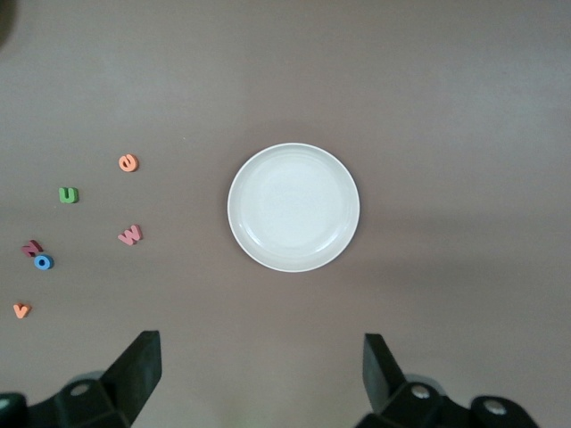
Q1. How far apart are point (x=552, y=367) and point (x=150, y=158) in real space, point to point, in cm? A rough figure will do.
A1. approx. 76 cm

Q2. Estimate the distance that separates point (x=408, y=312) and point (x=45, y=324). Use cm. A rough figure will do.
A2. approx. 62 cm

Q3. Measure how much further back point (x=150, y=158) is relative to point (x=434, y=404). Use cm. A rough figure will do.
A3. approx. 43 cm

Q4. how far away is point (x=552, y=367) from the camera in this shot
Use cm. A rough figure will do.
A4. approx. 59 cm

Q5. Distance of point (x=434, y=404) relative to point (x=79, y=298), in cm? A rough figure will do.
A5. approx. 63 cm

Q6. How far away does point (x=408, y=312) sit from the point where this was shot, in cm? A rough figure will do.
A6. approx. 58 cm

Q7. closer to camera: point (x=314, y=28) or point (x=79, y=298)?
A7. point (x=314, y=28)

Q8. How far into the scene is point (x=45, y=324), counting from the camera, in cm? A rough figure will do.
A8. approx. 59 cm

